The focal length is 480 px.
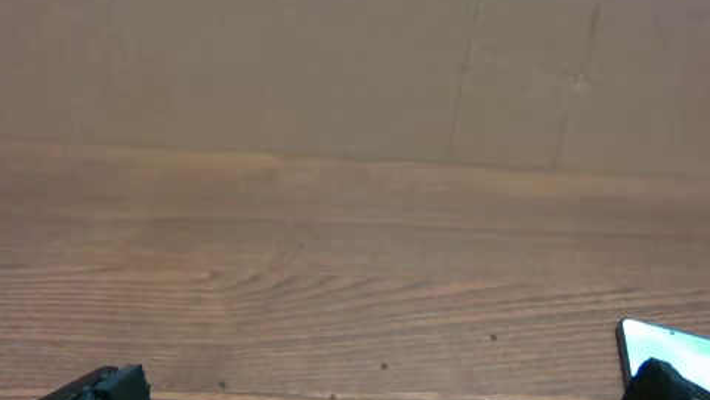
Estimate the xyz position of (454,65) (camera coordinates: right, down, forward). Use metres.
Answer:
(0.121, -0.161, 0.585)

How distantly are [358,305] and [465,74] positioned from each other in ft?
1.139

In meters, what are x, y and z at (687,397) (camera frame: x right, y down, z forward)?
(0.054, 0.032, 0.075)

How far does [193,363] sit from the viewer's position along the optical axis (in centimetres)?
30.8

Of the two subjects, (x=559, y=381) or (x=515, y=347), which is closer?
(x=559, y=381)

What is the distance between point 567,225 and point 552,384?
240 millimetres

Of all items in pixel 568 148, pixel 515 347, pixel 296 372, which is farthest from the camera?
pixel 568 148

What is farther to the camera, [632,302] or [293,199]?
[293,199]

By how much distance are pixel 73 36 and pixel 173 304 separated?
0.383 m

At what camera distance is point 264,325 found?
1.130ft

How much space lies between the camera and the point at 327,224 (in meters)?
0.478

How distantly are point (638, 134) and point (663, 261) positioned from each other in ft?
0.766

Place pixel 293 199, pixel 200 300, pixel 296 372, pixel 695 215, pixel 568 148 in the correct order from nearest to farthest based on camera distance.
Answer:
pixel 296 372
pixel 200 300
pixel 293 199
pixel 695 215
pixel 568 148

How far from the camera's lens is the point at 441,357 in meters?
0.327

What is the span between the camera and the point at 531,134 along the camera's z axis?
624 millimetres

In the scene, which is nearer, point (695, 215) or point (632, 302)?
point (632, 302)

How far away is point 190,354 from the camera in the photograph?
315mm

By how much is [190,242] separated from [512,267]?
0.955 feet

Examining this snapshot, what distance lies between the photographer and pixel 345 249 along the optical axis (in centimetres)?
43.9

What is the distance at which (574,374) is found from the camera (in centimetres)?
32.1

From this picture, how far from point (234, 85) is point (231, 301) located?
31.5cm

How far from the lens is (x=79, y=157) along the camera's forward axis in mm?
574

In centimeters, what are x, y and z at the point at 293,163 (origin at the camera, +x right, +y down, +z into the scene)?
(-7.5, -4.4, 60.1)
